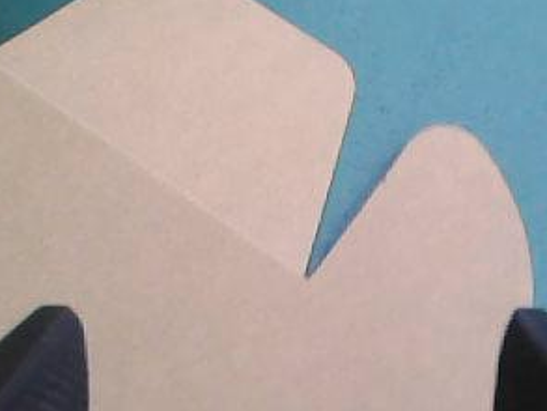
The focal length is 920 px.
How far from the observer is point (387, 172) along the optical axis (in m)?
0.43

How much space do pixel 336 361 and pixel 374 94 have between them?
0.13 m

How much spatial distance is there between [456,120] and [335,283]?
99mm

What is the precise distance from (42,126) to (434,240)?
0.626 feet

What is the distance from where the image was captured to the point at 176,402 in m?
0.41

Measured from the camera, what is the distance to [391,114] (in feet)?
1.45

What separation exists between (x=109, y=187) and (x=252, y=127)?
0.239 ft

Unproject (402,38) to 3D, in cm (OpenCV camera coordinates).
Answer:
(6.4, -8.3, 45.0)

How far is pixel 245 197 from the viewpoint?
42.9 cm

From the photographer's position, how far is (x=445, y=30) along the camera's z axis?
1.483 feet

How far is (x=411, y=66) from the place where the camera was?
447 millimetres

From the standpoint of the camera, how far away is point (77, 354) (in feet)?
0.38

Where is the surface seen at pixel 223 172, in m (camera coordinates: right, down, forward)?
(-0.024, -0.015, 0.432)

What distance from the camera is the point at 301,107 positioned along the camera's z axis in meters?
0.44

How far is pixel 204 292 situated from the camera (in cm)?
41.8

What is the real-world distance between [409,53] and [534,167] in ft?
0.27

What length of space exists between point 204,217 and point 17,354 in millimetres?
322

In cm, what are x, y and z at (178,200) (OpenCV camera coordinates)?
(-4.4, -0.2, 42.8)
